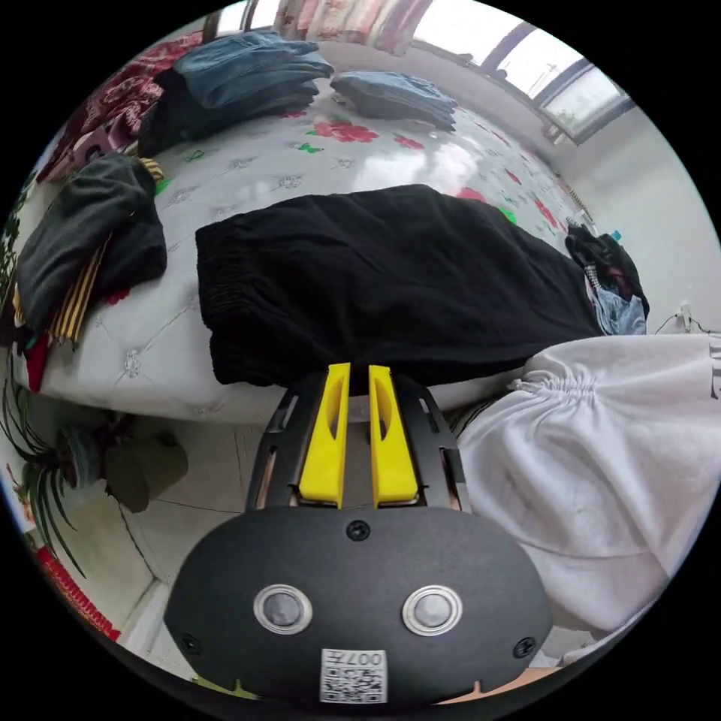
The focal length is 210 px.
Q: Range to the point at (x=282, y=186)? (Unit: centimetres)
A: Around 24.8 cm.
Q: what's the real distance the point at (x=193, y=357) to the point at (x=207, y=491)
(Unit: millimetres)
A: ~1122 mm
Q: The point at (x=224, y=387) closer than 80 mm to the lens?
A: No.
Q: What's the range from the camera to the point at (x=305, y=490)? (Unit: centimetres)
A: 6.1 cm from the camera.
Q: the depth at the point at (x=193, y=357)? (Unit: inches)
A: It's 7.6 in away.
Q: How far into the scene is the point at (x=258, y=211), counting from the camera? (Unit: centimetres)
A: Somewhere near 18.3 cm.
